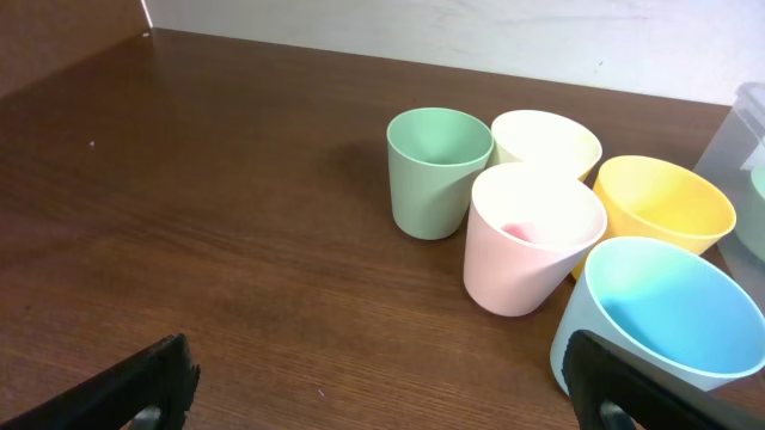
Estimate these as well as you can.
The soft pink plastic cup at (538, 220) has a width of 3.8 inches.
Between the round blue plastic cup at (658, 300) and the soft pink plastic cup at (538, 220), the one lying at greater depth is the soft pink plastic cup.
